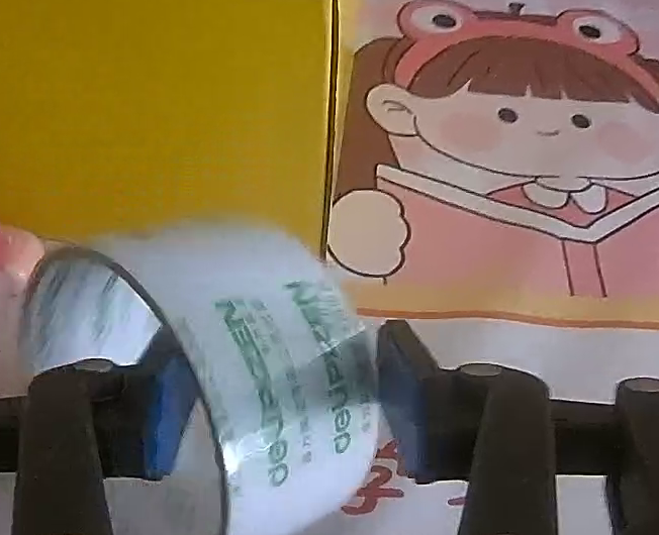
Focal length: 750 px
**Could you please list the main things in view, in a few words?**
Black gripper jaws, curled clear strip with green lettering, yellow surface, cartoon picture

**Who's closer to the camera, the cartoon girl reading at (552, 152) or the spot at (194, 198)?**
spot at (194, 198)

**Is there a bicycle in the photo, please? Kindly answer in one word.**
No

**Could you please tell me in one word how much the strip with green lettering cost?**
Unknown

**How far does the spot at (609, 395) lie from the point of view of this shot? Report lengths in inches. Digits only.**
9.9

